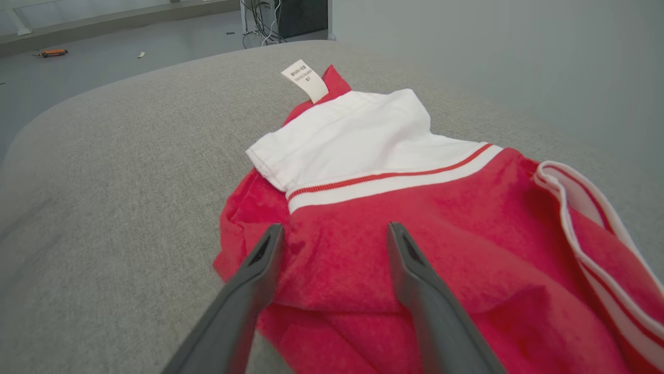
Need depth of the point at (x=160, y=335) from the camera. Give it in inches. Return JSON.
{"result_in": 4.5}
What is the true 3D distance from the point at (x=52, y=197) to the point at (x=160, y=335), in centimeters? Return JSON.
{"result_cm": 17.0}
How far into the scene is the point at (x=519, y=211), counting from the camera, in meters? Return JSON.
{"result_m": 0.133}
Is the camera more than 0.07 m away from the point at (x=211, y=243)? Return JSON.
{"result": true}
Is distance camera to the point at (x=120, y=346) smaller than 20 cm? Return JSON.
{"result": true}
